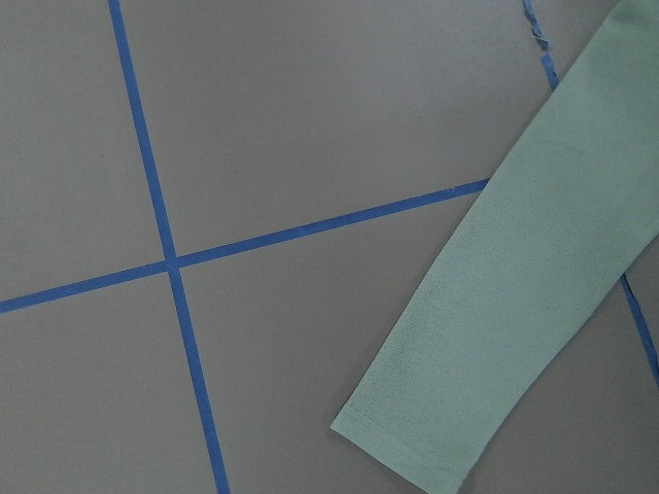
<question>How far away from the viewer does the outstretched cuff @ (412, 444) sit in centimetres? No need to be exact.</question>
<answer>41 cm</answer>
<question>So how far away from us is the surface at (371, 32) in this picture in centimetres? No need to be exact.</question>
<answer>47 cm</answer>
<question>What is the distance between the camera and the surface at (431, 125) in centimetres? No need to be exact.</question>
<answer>46 cm</answer>
